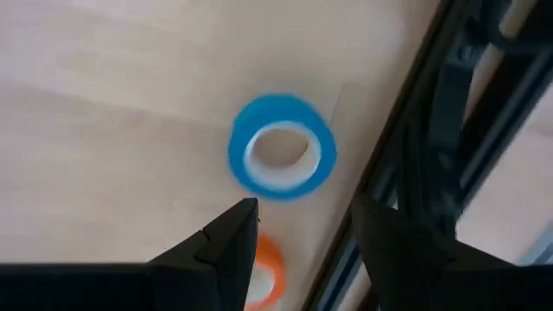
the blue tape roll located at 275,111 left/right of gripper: left
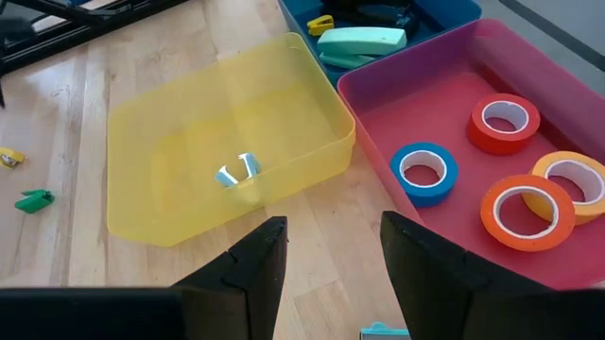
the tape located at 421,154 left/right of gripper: right
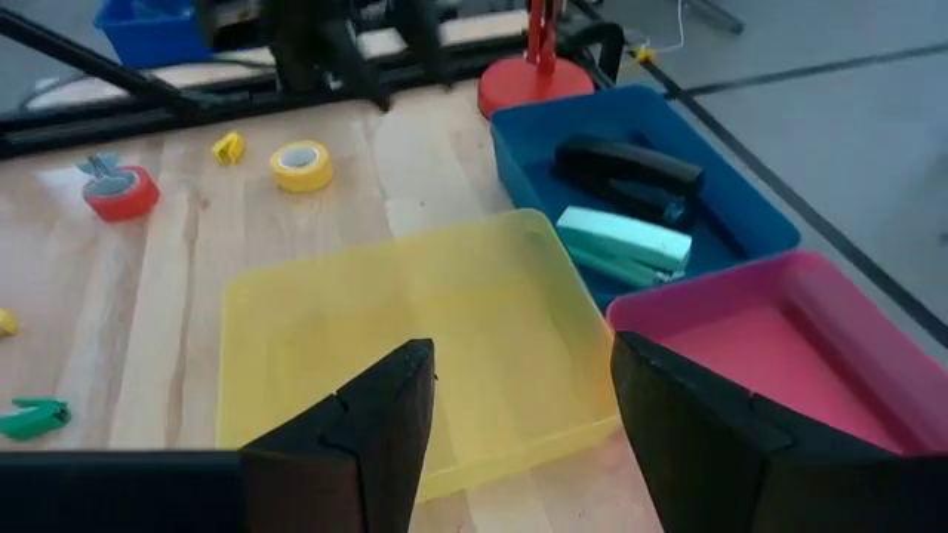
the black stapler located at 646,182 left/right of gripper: right
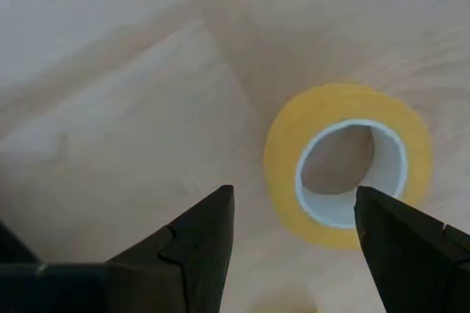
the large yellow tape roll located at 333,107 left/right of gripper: right
